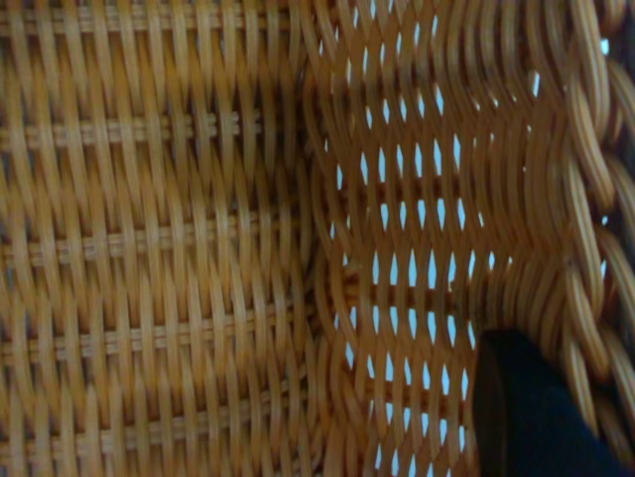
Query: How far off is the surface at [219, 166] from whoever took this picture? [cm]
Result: 19.1 cm
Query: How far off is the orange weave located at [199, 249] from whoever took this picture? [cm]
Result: 19.3 cm
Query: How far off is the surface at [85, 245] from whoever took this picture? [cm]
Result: 18.6 cm
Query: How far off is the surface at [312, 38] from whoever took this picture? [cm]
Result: 18.9 cm
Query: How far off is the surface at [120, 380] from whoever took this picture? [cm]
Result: 19.2 cm
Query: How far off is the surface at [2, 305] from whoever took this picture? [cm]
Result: 18.2 cm
